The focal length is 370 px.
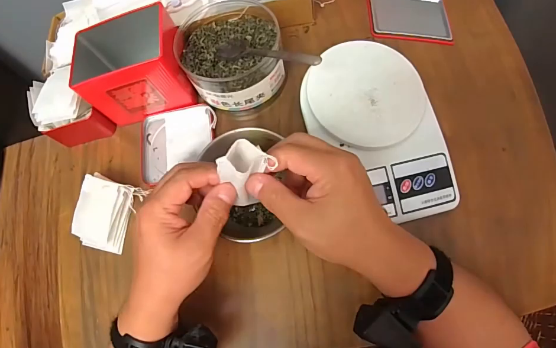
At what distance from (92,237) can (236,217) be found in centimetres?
18.1

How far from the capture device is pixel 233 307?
38.3 centimetres

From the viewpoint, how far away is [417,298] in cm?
27.8

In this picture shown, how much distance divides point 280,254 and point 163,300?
15.1 centimetres

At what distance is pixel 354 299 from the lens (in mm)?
372

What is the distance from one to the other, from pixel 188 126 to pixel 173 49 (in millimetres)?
105

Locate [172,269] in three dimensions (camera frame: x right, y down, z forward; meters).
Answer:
(-0.083, 0.076, 0.275)

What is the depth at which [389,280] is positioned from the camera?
0.909 ft

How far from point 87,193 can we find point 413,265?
36.9cm

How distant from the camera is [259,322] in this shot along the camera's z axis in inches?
14.81

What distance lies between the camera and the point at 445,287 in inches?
10.88

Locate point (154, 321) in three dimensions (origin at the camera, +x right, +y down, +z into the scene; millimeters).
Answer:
(-104, 127, 282)

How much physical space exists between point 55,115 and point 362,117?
1.168ft

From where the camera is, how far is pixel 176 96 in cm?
43.2

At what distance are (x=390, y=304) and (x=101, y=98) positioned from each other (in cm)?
37.6

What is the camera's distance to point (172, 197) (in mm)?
280

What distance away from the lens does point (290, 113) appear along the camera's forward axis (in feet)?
1.436

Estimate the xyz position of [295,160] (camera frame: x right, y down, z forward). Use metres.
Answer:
(0.014, -0.010, 0.284)
